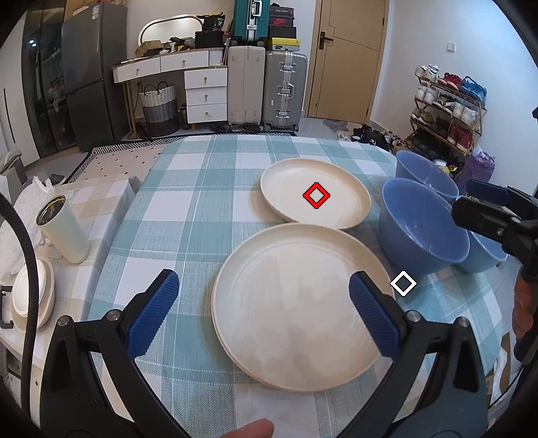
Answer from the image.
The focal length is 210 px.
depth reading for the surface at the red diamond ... 43.0 cm
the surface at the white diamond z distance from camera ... 27.2 cm
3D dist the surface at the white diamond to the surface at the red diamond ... 25.5 cm
